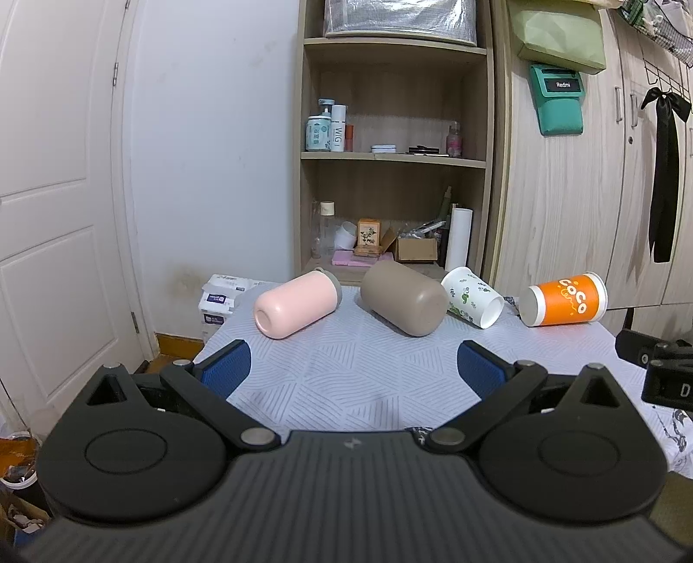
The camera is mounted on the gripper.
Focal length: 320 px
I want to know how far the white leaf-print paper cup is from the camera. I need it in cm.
40.4

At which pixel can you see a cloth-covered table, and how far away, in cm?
x=346, y=381, 30.4 centimetres

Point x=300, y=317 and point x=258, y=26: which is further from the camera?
point x=258, y=26

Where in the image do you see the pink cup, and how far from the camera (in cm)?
x=296, y=306, 37.1 centimetres

